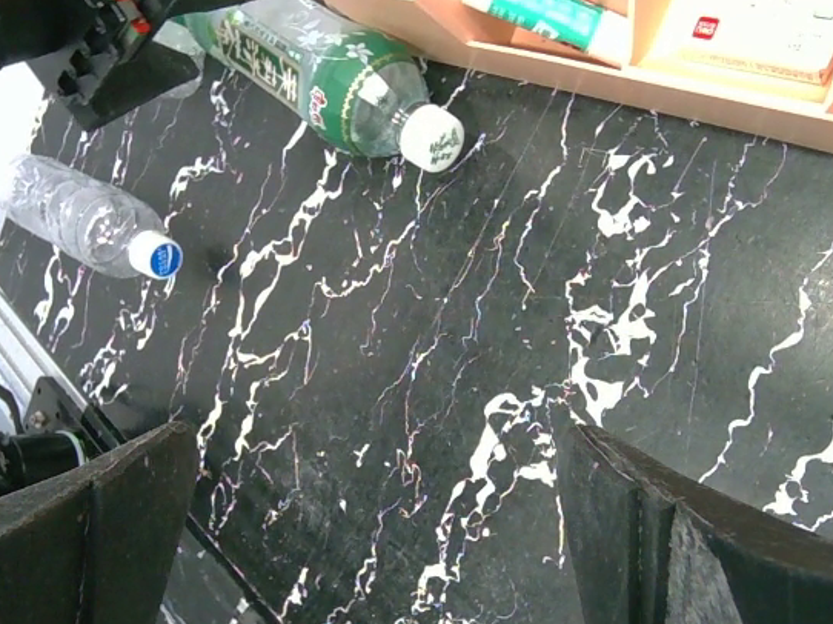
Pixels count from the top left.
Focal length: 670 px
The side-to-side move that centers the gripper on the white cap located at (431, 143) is 22 mm right.
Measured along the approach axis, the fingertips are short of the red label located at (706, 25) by 183 mm.
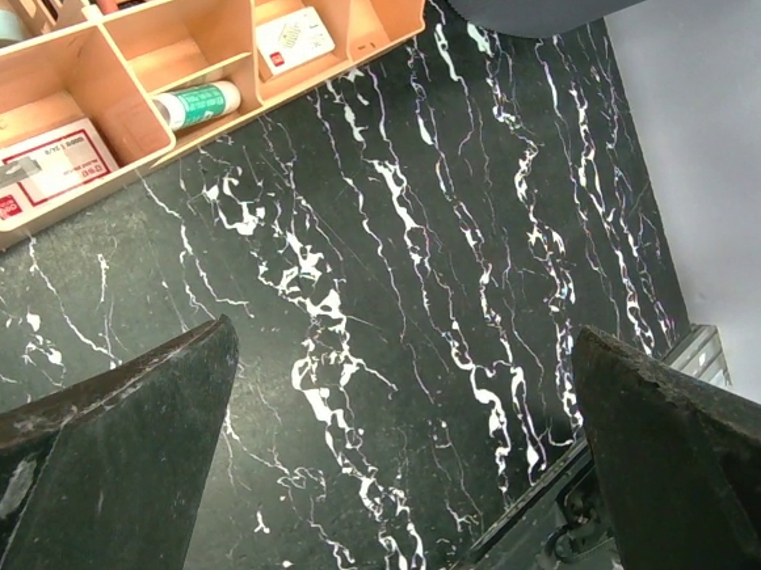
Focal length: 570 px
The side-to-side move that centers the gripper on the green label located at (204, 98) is 112 mm left.
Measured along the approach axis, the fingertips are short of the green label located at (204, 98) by 185 mm.
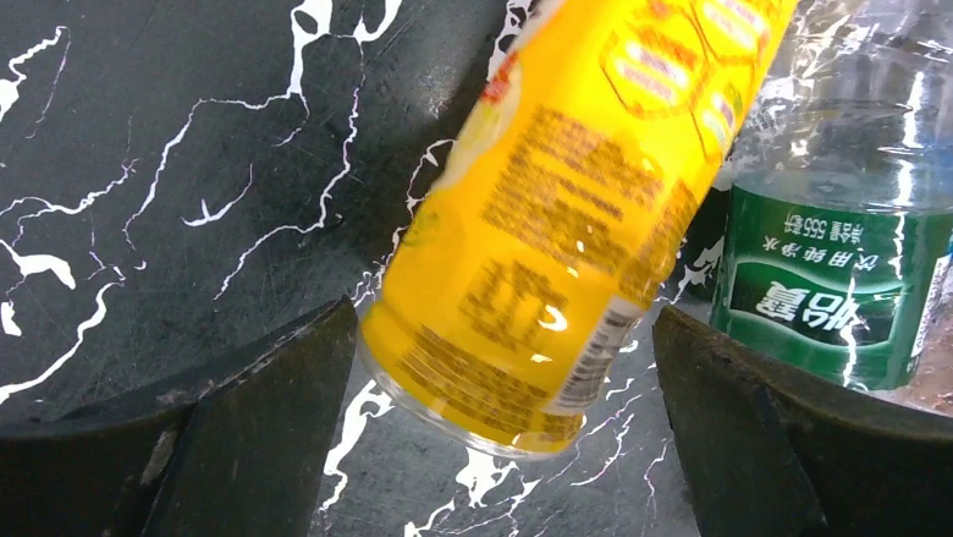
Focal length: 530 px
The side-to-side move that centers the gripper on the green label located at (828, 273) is 89 mm right.
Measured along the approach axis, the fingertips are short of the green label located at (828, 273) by 6 mm.
